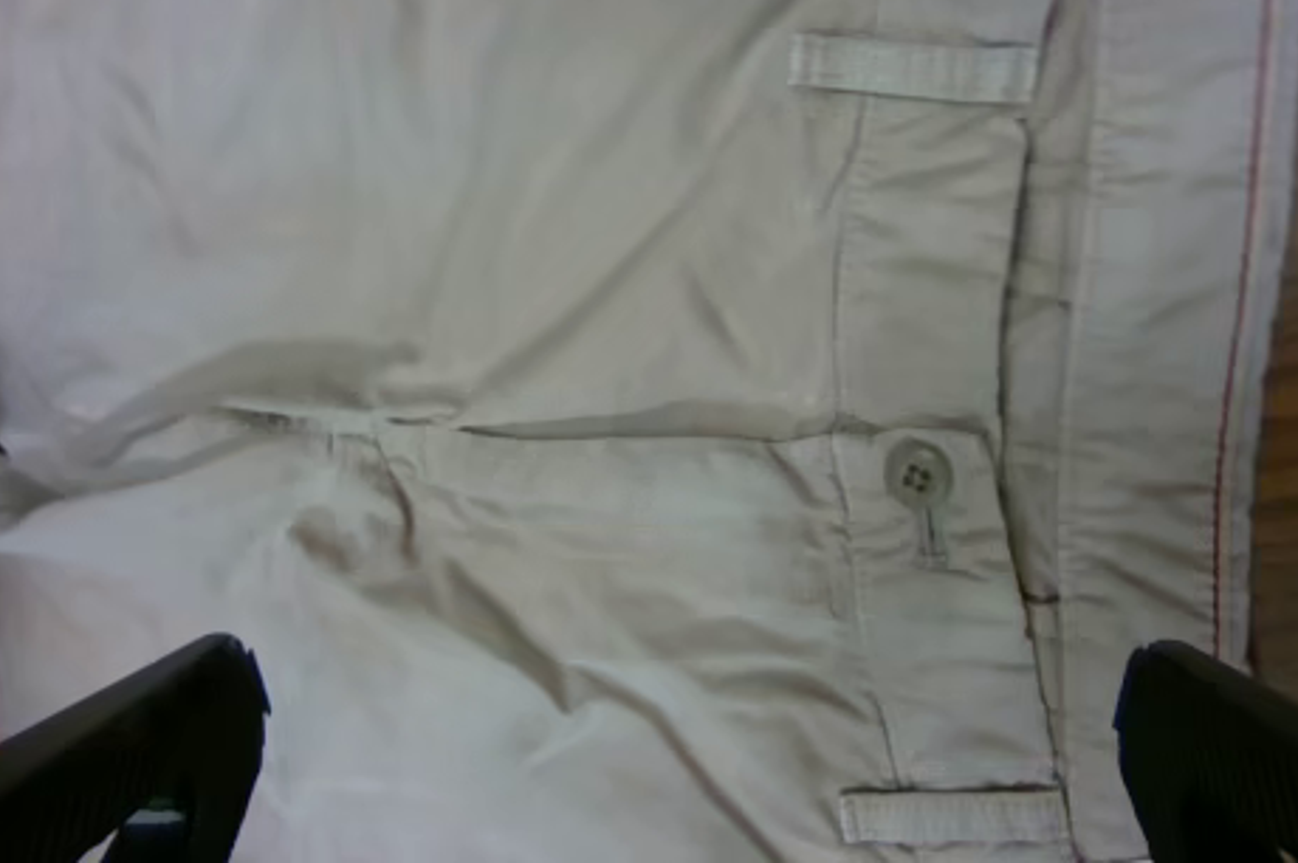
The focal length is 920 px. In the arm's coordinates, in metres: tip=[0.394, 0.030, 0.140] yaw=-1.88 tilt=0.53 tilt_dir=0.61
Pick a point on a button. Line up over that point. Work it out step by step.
Button: at (921, 475)
Going straight down, the gripper lands at: (945, 430)
Error right in the picture: about -0.006 m
Error up in the picture: about -0.012 m
Picture right, in the arm's axes = (cos(yaw), sin(yaw)) = (cos(-1.88), sin(-1.88)) = (-0.304, -0.953)
Picture up, in the arm's axes = (-sin(yaw), cos(yaw)) = (0.953, -0.304)
Move = error right * picture right + error up * picture up = -0.006 * (-0.304, -0.953) + (-0.012) * (0.953, -0.304) = (-0.010, 0.009) m
Target = tip + move = (0.394, 0.030) + (-0.010, 0.009) = (0.384, 0.039) m
Distance to move = sqrt((-0.010)^2 + 0.009^2) = 0.013 m
Lined up already (within 0.02 m)? 0.013 < 0.02, so yes
